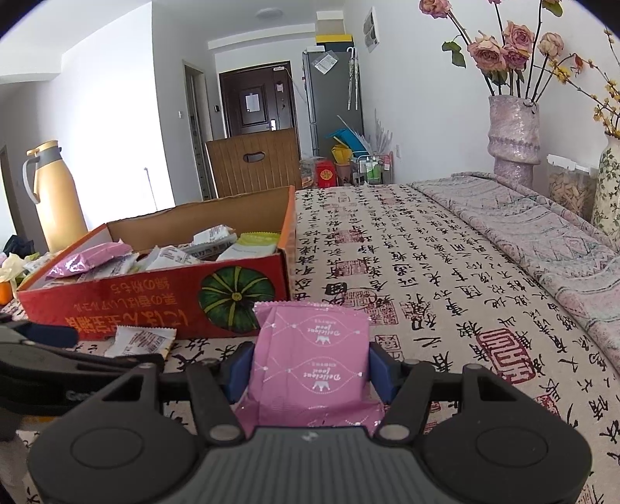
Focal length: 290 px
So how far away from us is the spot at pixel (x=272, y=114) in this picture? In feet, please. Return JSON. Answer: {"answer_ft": 13.6}
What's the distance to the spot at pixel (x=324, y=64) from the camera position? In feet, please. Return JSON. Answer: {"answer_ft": 7.8}
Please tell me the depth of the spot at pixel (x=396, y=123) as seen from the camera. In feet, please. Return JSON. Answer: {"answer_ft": 5.5}
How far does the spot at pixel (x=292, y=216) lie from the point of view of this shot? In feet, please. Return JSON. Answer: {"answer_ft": 0.9}
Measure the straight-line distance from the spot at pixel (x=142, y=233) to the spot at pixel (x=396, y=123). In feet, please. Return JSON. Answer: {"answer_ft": 5.9}
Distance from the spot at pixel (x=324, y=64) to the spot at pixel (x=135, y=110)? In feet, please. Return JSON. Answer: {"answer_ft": 6.5}
